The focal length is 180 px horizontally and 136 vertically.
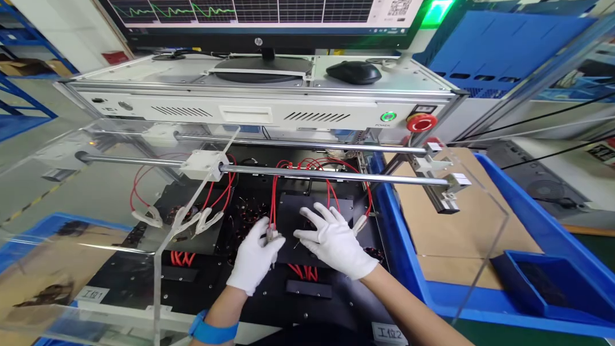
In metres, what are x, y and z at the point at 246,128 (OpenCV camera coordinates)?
(-0.316, -0.302, 0.877)

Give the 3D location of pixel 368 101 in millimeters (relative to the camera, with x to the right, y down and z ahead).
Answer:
(97, -152, 296)

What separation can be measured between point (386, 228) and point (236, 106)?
0.532 m

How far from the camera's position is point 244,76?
1.013 ft

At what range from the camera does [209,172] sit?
0.800ft

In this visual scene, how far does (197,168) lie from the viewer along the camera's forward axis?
0.250 meters

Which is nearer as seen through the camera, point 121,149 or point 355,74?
point 355,74

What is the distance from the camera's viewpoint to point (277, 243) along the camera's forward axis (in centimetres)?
33.0

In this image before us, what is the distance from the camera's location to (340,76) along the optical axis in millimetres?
317

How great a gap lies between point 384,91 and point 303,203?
0.334 metres

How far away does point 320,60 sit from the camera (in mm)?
420

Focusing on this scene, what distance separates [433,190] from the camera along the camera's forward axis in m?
0.321

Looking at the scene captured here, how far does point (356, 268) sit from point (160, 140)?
44.7 centimetres

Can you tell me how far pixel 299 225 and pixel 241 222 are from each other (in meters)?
0.184

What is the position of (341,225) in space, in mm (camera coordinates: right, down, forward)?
(62, 131, 356)

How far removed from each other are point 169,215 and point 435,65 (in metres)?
0.965

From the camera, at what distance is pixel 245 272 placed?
273mm

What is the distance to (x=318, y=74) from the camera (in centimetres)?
34.2

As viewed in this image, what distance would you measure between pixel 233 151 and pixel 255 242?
0.537m
